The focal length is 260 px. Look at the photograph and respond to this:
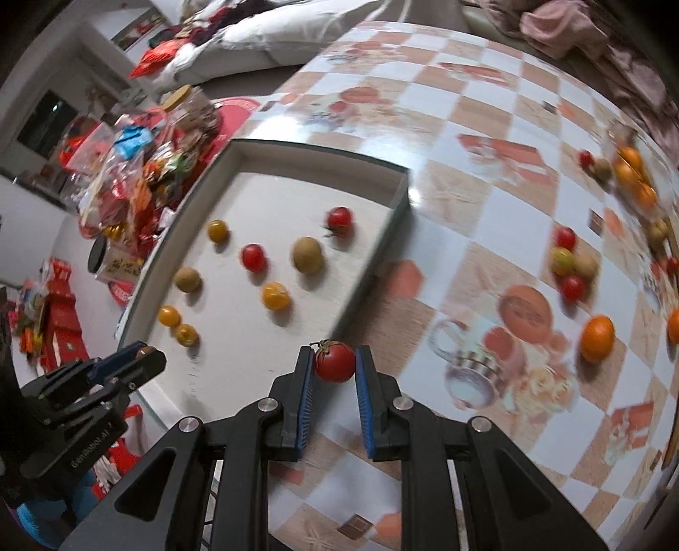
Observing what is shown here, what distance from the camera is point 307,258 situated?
19.2 centimetres

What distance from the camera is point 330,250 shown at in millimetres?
212

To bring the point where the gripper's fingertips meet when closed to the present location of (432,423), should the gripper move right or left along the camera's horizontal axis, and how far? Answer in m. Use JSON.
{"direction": "right", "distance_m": 0.027}

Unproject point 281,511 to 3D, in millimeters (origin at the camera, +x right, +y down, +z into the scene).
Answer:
(-46, 197, 166)

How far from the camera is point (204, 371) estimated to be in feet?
0.700

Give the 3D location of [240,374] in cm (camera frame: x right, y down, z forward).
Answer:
(-7.8, 7.3, 20.4)

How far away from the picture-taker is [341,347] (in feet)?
0.399

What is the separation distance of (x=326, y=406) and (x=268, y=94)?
160.8 centimetres

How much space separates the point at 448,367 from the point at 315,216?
0.165 m

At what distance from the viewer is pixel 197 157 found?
1.679 feet

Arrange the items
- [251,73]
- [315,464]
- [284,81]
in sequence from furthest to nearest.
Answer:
[251,73] → [284,81] → [315,464]

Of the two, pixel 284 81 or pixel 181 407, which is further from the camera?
pixel 284 81

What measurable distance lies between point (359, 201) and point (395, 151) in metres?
0.069

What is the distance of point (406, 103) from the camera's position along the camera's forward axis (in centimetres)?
23.7

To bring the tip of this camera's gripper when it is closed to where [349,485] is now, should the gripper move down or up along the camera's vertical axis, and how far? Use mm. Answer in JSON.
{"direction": "down", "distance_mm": 119}

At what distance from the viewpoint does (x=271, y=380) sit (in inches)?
7.71

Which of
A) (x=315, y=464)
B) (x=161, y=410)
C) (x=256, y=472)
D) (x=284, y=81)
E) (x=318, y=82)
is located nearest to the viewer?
(x=256, y=472)

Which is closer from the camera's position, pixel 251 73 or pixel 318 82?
pixel 318 82

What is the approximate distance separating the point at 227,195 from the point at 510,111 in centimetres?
35.1

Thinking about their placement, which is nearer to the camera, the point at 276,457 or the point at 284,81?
the point at 276,457

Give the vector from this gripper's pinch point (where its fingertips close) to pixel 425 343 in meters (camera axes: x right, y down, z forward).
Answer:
(0.066, 0.003, 0.048)

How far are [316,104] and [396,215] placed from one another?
0.709ft

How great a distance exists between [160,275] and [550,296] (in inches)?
14.87

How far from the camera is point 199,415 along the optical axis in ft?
0.673

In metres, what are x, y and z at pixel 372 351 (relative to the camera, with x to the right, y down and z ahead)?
(0.029, 0.046, 0.187)

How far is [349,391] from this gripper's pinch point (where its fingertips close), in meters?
0.069

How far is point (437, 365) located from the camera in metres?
0.171
